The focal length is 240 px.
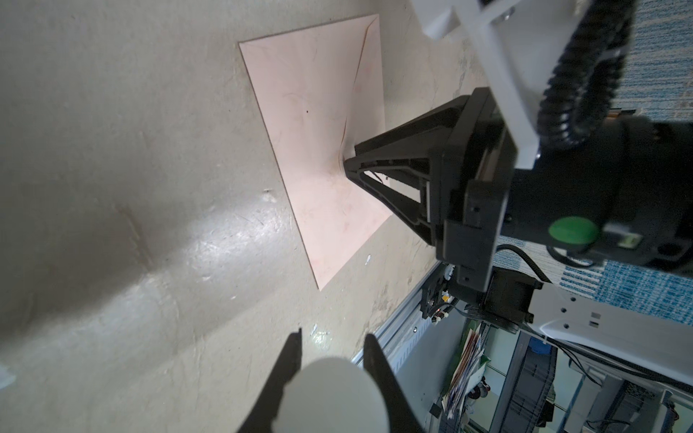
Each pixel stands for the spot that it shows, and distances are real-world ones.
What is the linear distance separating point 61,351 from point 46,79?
90 millimetres

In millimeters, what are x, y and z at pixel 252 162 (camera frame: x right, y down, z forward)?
(-43, -23, 130)

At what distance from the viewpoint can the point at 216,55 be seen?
10.6 cm

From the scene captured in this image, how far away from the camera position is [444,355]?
2.130 ft

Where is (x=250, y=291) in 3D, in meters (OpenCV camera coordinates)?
(-0.050, 0.047, 0.148)

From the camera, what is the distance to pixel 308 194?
0.163 metres

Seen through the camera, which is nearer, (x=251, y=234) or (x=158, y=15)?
(x=158, y=15)

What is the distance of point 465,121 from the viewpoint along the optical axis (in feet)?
0.412

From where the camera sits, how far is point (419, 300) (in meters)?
0.400

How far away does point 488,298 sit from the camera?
382mm

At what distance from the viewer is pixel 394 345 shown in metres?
0.354

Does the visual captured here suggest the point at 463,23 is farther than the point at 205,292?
No

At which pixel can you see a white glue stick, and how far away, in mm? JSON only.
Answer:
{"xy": [329, 397], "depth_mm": 53}

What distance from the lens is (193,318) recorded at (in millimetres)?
125

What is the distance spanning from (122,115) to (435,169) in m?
0.128

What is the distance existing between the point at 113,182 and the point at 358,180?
137 mm

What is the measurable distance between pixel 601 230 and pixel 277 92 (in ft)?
0.520

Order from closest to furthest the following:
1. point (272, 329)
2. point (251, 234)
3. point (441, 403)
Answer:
1. point (251, 234)
2. point (272, 329)
3. point (441, 403)
